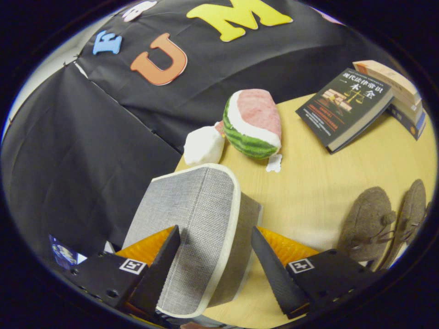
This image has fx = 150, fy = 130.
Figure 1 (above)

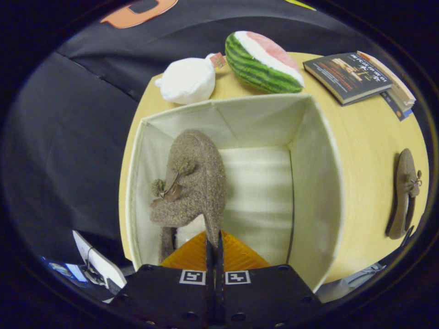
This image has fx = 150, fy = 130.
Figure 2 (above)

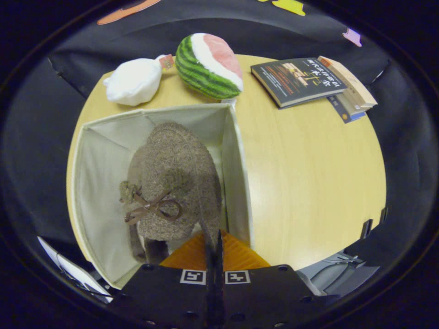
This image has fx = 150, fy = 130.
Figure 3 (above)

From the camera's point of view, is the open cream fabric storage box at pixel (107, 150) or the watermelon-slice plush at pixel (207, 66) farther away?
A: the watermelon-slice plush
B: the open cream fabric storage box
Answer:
A: the watermelon-slice plush
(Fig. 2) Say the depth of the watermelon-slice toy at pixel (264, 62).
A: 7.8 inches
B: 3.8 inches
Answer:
A: 7.8 inches
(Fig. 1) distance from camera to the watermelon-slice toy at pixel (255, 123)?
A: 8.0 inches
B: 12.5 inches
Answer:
B: 12.5 inches
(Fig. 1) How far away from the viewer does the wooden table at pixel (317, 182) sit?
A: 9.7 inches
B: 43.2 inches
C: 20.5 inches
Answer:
A: 9.7 inches
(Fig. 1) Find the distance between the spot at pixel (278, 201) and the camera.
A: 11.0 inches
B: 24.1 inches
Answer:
A: 11.0 inches
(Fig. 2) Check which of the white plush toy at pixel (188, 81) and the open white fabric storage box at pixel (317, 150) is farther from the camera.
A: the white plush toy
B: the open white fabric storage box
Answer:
A: the white plush toy
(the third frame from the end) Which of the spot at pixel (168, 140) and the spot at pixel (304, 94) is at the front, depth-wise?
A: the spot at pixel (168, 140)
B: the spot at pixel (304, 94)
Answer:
B: the spot at pixel (304, 94)
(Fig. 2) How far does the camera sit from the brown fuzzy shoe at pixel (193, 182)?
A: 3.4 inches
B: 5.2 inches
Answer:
B: 5.2 inches
